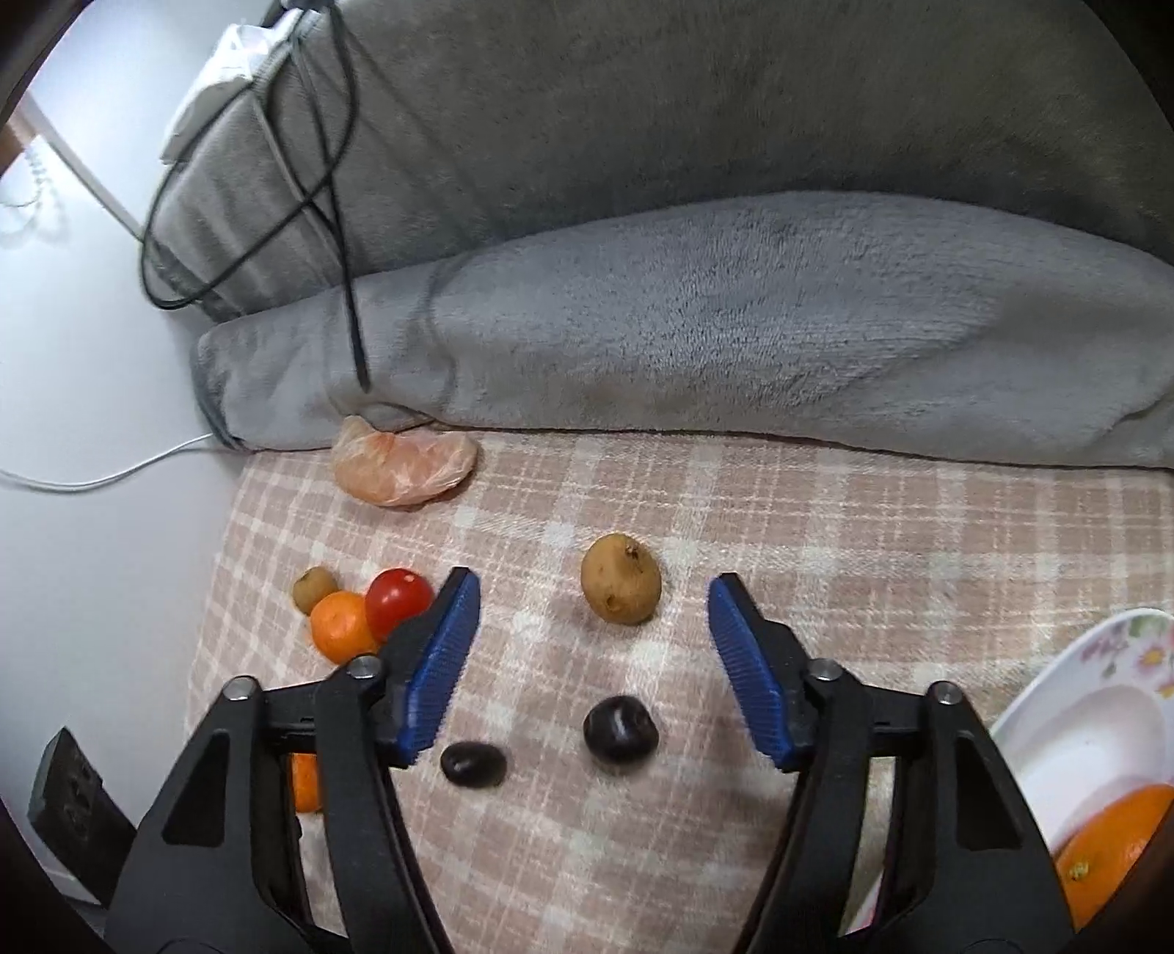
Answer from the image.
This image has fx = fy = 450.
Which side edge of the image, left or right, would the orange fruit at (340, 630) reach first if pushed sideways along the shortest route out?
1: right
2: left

2

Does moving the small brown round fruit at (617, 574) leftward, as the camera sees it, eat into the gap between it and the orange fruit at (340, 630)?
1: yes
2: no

1

